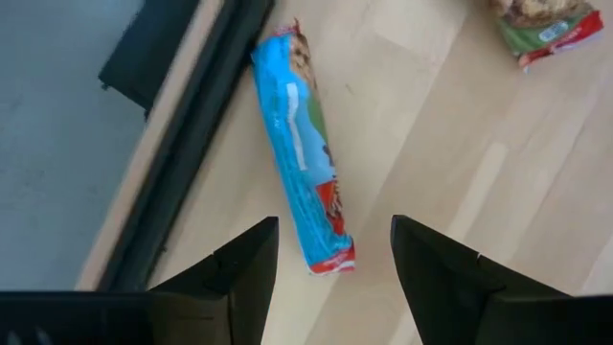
Question: Camera-to-spot at pixel <182, 222> range?
A: 13 cm
B: 19 cm
Answer: B: 19 cm

Question: Distance from camera: which is greater, the spot at pixel <301, 59> or the spot at pixel <80, 112>?
A: the spot at pixel <301, 59>
B: the spot at pixel <80, 112>
Answer: B: the spot at pixel <80, 112>

Question: Kindly provide the distance between the spot at pixel <301, 59> and the spot at pixel <306, 191>.
A: 22 cm
B: 7 cm
C: 40 cm
D: 12 cm
Answer: B: 7 cm

Question: What distance is the spot at pixel <374, 25> from the camera at?
A: 33 cm
B: 18 cm
Answer: B: 18 cm

Question: What is the depth value of the spot at pixel <170, 144>?
A: 32 cm
B: 17 cm
Answer: B: 17 cm

Question: Using depth, how far is the spot at pixel <374, 25> from the spot at pixel <61, 19>?
A: 30 cm
B: 103 cm
C: 56 cm
Answer: B: 103 cm

Question: how far is the spot at pixel <170, 144> from the spot at pixel <182, 222> in real life
A: 11 cm
B: 5 cm
C: 23 cm
Answer: B: 5 cm

